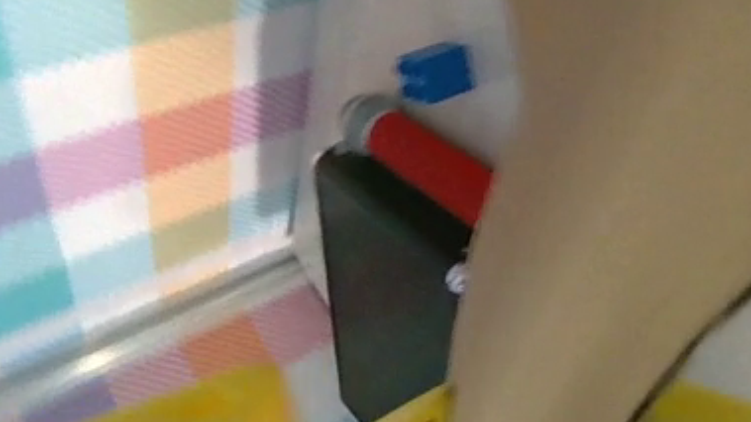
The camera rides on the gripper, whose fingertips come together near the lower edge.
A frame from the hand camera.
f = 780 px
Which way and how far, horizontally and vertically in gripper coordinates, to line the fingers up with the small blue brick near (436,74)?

5 mm right, 138 mm down

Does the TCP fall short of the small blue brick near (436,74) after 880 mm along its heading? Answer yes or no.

no

